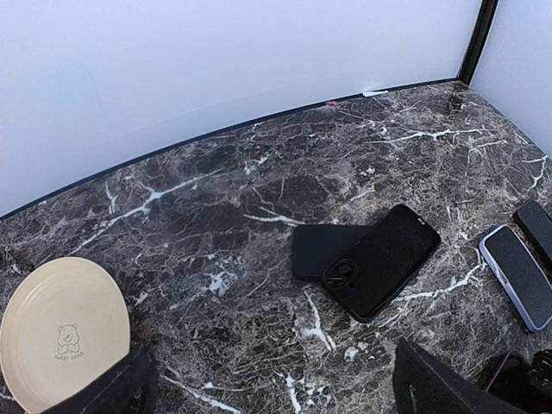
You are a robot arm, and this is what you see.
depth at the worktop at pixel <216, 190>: 40 cm
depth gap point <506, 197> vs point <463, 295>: 9 cm
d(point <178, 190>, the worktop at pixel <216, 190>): 5 cm
